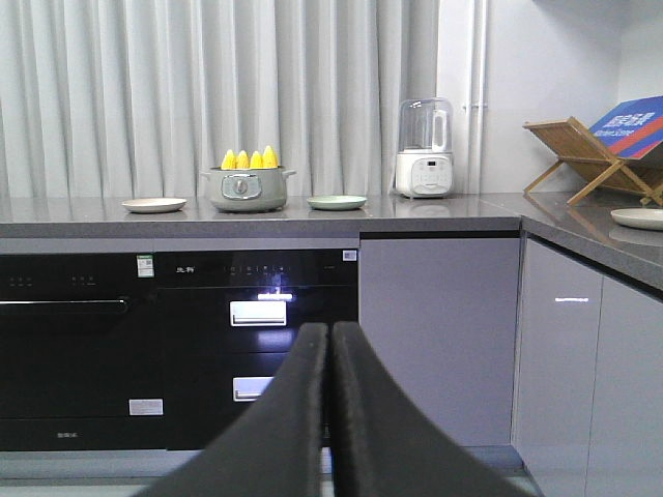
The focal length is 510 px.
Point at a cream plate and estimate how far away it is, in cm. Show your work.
Location: (325, 202)
Edges: (309, 202), (364, 202)
Apparent size = 364 − 309 = 55 px
Physical size ≈ 17.4 cm
Distance = focal length × physical size ÷ apparent size = 510 × 17.4 ÷ 55 = 161.3 cm
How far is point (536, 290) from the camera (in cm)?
140.6
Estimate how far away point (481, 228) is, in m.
1.468
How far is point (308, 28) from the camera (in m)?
1.963
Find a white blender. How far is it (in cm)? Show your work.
Location: (425, 161)
Edges: (423, 99), (423, 197)
Apparent size = 197 − 99 = 98 px
Physical size ≈ 35.7 cm
Distance = focal length × physical size ÷ apparent size = 510 × 35.7 ÷ 98 = 185.8 cm
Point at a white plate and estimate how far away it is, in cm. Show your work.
Location: (146, 206)
Edges: (122, 205), (182, 205)
Apparent size = 182 − 122 = 60 px
Physical size ≈ 17.8 cm
Distance = focal length × physical size ÷ apparent size = 510 × 17.8 ÷ 60 = 151.3 cm
